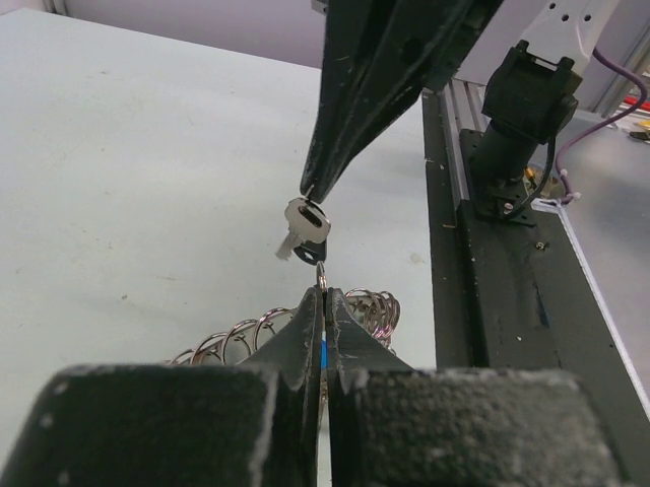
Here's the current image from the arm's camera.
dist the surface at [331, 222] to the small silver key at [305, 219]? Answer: around 21.3cm
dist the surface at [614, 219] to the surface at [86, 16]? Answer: around 95.5cm
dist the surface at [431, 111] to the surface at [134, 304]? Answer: around 54.9cm
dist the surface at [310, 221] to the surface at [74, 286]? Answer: around 22.2cm
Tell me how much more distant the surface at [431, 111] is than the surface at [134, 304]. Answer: around 35.4cm
